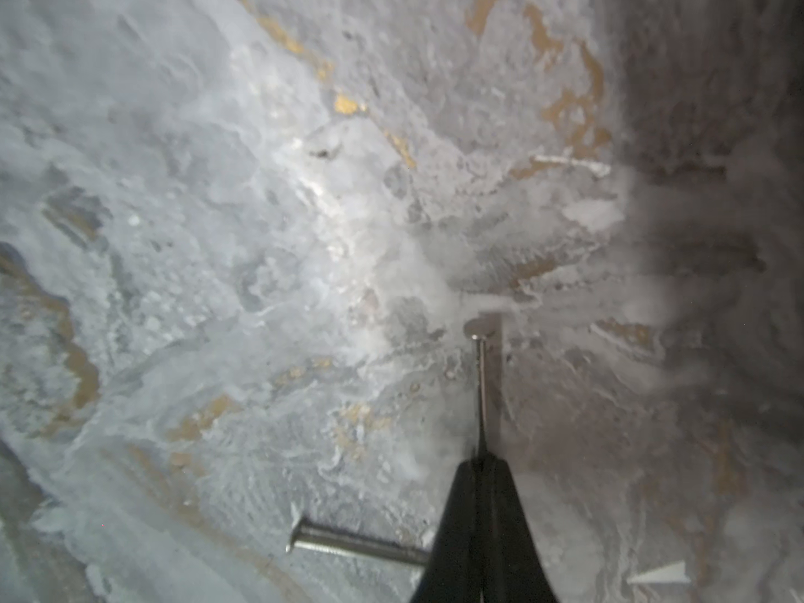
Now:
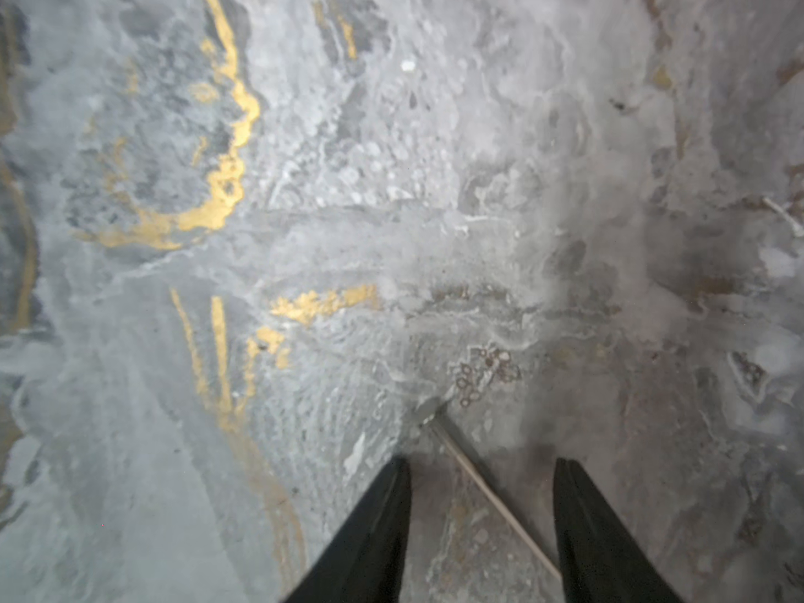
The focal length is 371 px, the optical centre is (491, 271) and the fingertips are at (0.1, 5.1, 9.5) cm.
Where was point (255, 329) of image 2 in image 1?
[167, 455]
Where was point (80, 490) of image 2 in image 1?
[139, 589]
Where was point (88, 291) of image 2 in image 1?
[57, 468]
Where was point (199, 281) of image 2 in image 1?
[112, 438]
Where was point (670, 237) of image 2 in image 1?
[452, 244]
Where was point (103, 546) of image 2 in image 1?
out of view
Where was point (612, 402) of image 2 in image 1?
[490, 412]
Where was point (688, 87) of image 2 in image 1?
[378, 97]
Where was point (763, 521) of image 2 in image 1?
[742, 469]
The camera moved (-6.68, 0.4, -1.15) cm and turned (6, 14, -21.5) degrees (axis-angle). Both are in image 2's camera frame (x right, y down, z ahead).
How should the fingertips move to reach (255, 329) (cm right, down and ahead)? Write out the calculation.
Match in image 1: (167, 455)
Lens distortion: small
Corrected for the turn = (167, 455) rotated by (-6, -14, 21.5) degrees = (-150, 370)
Shift in x = -150 - 255 = -405 px
Pixels from centre = -150 - 491 = -641 px
Depth = (focal length × move right - pixels from centre × move ahead) / shift = (371 × (-6.68) - (-641) × (-1.15)) / (-405) = (-2478.28 - 737.15) / (-405) = -3215.43 / (-405) = 7.9 cm
Right of the camera = (x - centre x) × depth / focal length = (255 - 491) × 7.9 / 371 = -5.0 cm
Down from the camera = (y - centre y) × depth / focal length = (329 - 271) × 7.9 / 371 = 1.2 cm
From the fingertips = (right, down, depth) - fingertips = (-5.0, 1.2, 7.9) - (0.1, 5.1, 9.5) = (-5.1, -3.9, -1.6) cm
Between the fingers? no
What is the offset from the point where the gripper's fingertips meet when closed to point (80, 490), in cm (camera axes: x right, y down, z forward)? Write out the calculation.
Match in image 1: (139, 589)
Lens distortion: small
Corrected for the turn = (139, 589) rotated by (-6, -14, 21.5) degrees = (-333, 560)
Shift in x = -333 - 80 = -413 px
Pixels from centre = -333 - 491 = -824 px
Depth = (focal length × move right - pixels from centre × move ahead) / shift = (371 × (-6.68) - (-824) × (-1.15)) / (-413) = (-2478.28 - 947.6) / (-413) = -3425.88 / (-413) = 8.3 cm
Right of the camera ≈ -9.3 cm
Down from the camera ≈ 4.6 cm
From the fingertips = (right, down, depth) - fingertips = (-9.3, 4.6, 8.3) - (0.1, 5.1, 9.5) = (-9.4, -0.5, -1.2) cm
Between the fingers? no
